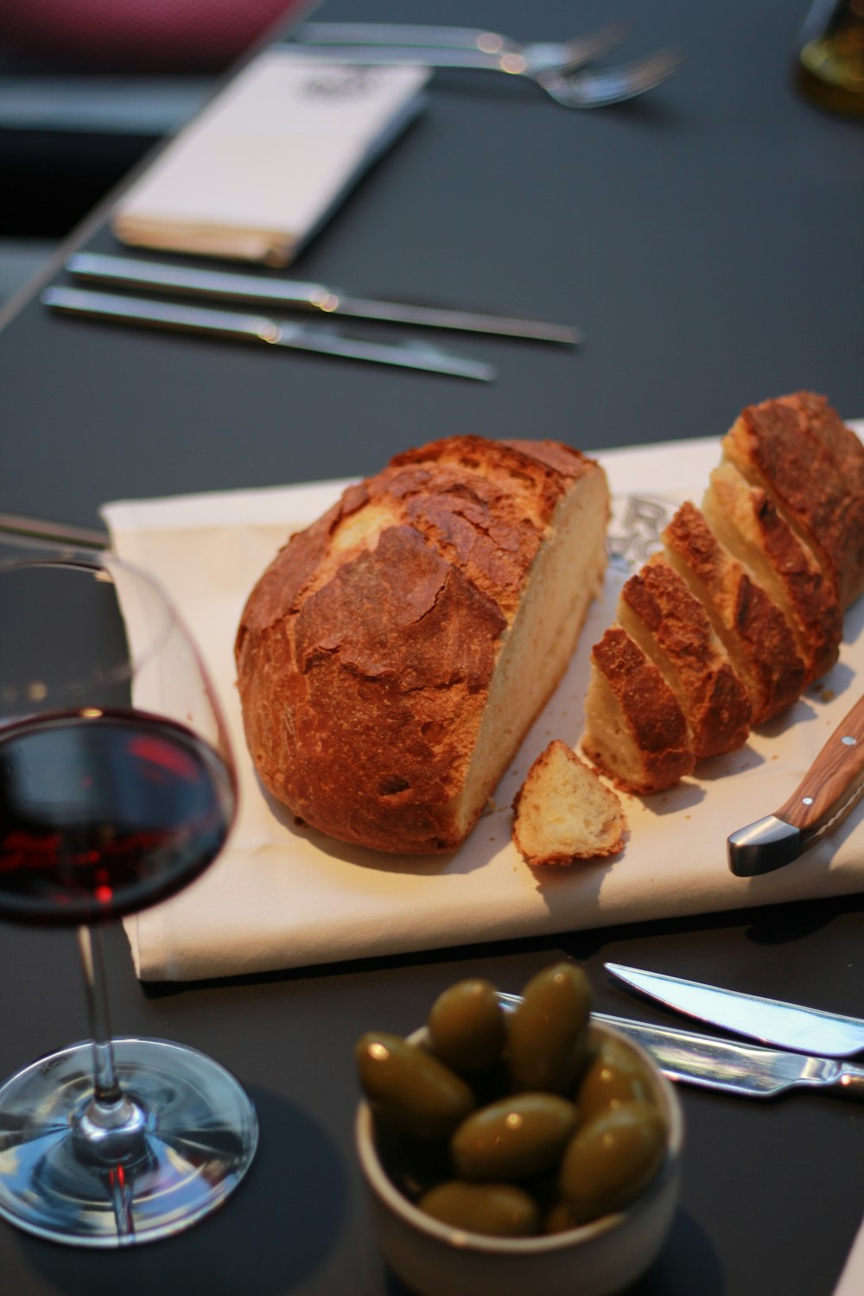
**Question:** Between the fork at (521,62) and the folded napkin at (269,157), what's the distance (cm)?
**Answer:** 17.6

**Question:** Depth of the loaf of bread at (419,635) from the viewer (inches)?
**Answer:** 25.5

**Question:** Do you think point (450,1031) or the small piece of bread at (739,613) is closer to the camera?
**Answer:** point (450,1031)

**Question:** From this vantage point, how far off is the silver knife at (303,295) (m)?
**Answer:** 0.882

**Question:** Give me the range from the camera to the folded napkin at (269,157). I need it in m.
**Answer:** 0.937

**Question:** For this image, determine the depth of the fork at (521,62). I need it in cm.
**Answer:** 104.2

